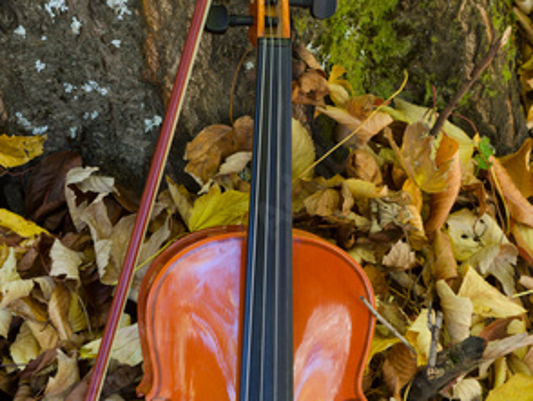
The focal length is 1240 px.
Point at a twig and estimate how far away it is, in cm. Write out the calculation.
Location: (470, 82)
Edges: (430, 133), (510, 26)
Apparent span = √((510 - 430)² + (133 - 26)²) = 134 px
True span ≈ 11.5 cm
Distance from the camera = focal length × true span / apparent span = 1240 × 11.5 / 134 = 106.4 cm
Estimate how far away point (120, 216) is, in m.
1.043
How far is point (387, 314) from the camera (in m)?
1.004
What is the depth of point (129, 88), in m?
1.024
